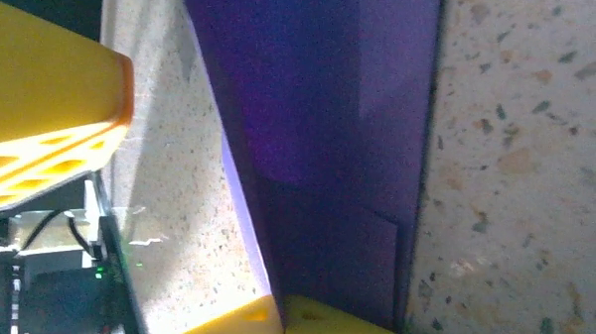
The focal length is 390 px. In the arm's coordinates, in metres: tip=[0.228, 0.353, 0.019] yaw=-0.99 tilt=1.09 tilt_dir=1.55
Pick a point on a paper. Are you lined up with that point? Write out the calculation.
Paper: pixel (338, 108)
Spot straight below the gripper: (315, 309)
Error right in the image ≈ 0.012 m
Error up in the image ≈ 0.049 m
Image right, in the arm's axes = (cos(yaw), sin(yaw)) = (cos(-0.99), sin(-0.99)) = (0.549, -0.836)
Image up, in the arm's axes = (-sin(yaw), cos(yaw)) = (0.836, 0.549)
Move = error right × image right + error up × image up = 0.012 × (0.549, -0.836) + 0.049 × (0.836, 0.549) = (0.048, 0.017) m
Target = tip + move = (0.228, 0.353) + (0.048, 0.017) = (0.276, 0.370) m
Length of the move = √(0.048² + 0.017²) = 0.051 m
Lined up (within 0.02 m)? 0.051 ≥ 0.02, so no
